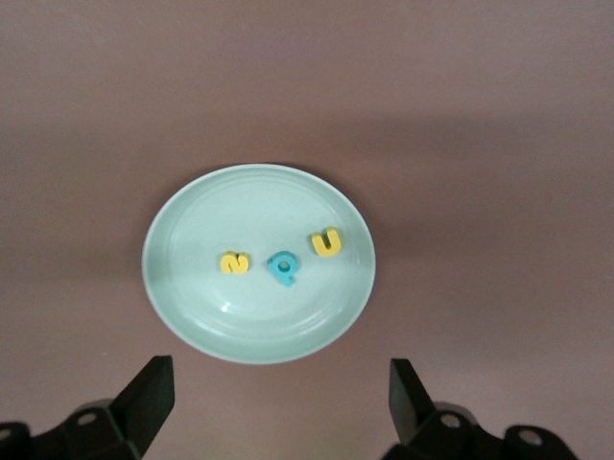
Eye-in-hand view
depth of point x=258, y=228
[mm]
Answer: 324
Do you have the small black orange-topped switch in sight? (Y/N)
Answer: N
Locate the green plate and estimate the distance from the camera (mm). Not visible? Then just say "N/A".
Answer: x=193, y=241, 322mm
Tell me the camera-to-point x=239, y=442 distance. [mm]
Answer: 441
